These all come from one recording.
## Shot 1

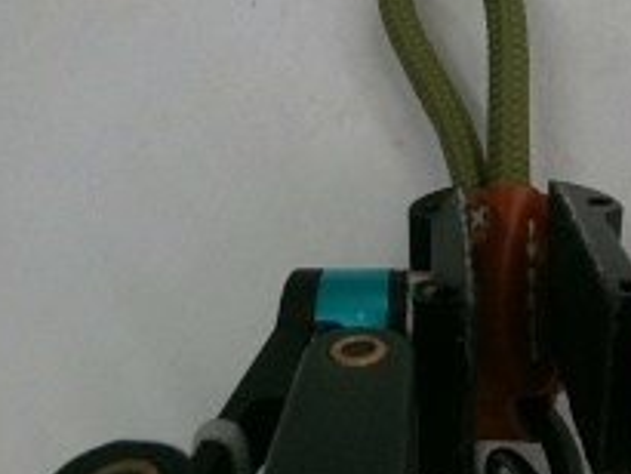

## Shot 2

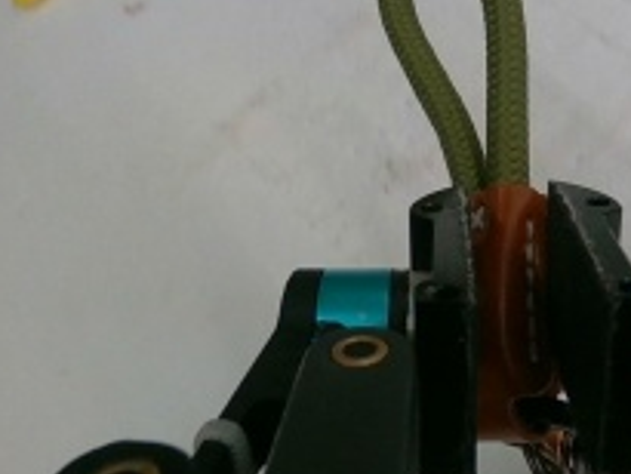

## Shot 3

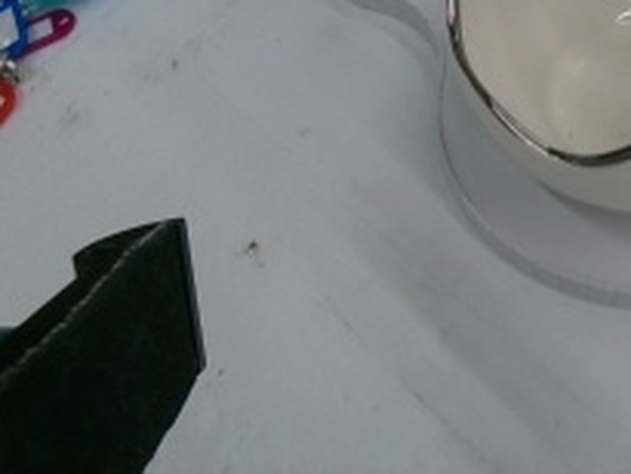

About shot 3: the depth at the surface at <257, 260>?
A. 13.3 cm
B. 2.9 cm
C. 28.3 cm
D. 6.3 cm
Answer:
C.
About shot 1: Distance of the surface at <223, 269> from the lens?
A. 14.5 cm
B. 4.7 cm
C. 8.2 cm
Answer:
A.
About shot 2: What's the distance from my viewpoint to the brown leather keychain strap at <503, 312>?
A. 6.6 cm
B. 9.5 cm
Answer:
B.
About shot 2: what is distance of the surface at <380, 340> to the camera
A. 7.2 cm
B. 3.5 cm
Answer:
A.
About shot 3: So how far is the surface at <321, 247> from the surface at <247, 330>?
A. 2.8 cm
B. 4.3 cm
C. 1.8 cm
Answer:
B.
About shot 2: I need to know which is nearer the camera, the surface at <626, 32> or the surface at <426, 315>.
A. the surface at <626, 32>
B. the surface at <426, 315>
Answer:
B.
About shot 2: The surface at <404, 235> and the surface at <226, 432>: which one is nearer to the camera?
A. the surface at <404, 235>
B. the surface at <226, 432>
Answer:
B.
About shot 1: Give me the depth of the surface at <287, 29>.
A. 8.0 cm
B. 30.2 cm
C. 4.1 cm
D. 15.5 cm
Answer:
D.
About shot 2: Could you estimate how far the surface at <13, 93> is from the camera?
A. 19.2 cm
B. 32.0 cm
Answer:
B.
